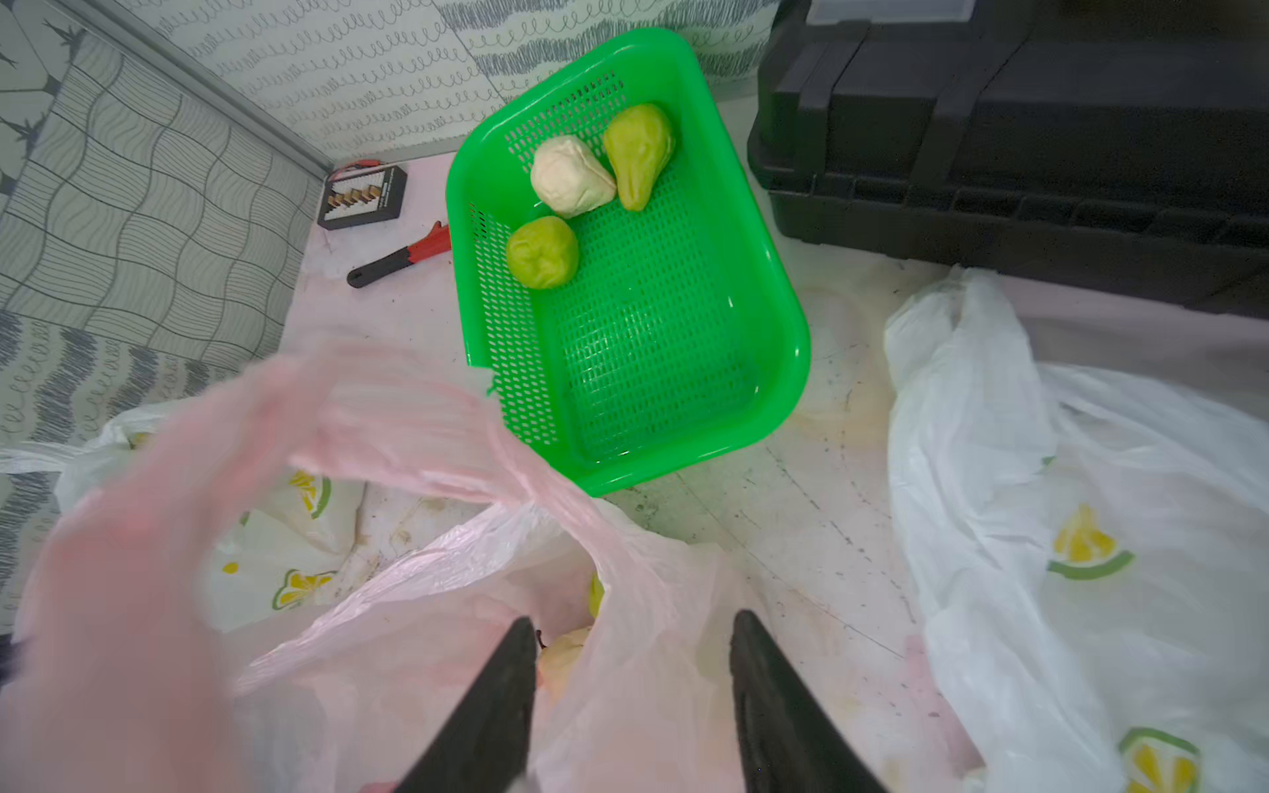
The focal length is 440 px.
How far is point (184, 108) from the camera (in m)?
0.584
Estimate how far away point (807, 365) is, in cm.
28.9
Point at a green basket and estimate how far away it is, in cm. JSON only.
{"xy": [650, 365], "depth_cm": 42.9}
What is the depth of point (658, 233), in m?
0.456
